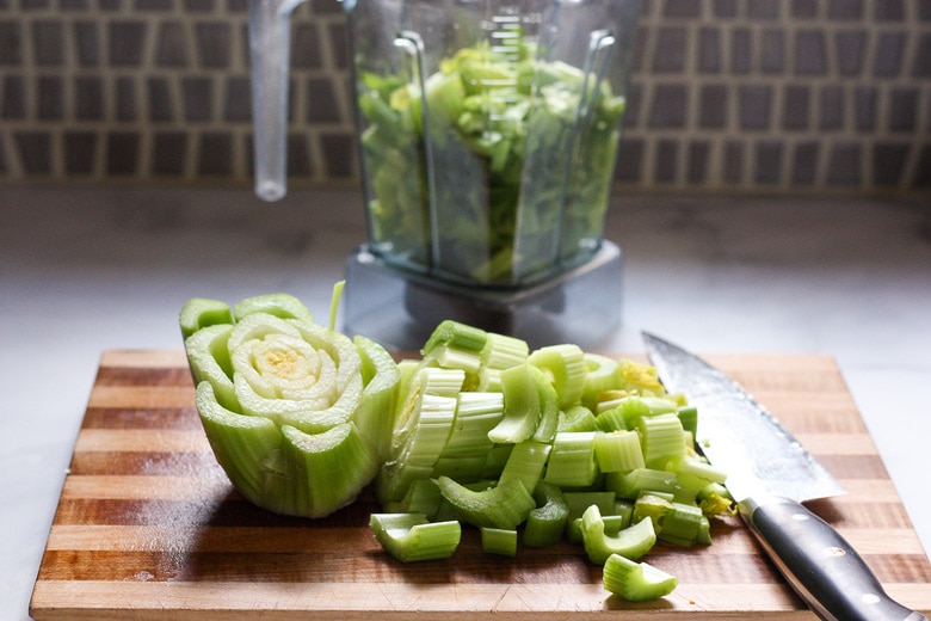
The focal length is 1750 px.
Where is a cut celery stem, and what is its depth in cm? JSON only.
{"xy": [489, 503], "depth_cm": 66.8}
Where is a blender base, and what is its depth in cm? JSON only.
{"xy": [479, 307], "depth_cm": 80.7}
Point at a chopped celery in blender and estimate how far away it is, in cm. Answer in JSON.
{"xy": [489, 165], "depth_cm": 78.0}
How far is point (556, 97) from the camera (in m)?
0.79
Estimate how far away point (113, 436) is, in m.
0.74
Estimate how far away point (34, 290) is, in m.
0.91
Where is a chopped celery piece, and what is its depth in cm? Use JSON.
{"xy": [288, 401], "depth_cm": 67.2}
